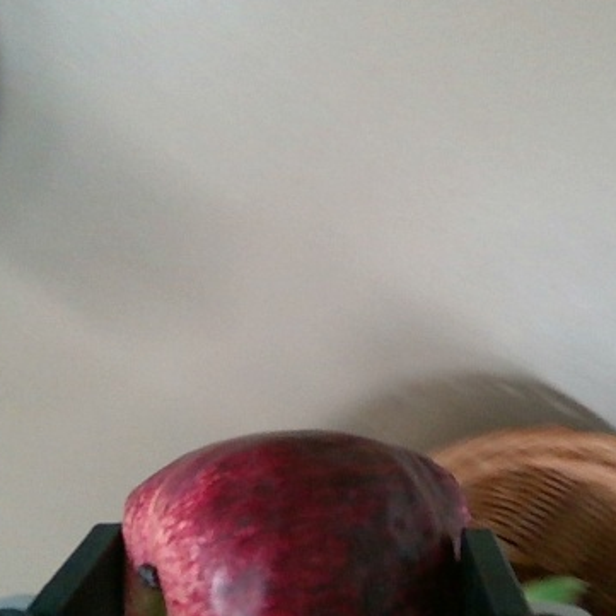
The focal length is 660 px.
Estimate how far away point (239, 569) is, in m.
0.124
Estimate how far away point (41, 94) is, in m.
0.348
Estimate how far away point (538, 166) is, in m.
0.357
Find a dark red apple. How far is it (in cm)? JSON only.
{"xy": [292, 575], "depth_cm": 12.4}
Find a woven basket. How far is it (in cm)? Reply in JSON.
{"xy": [570, 499], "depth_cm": 38.5}
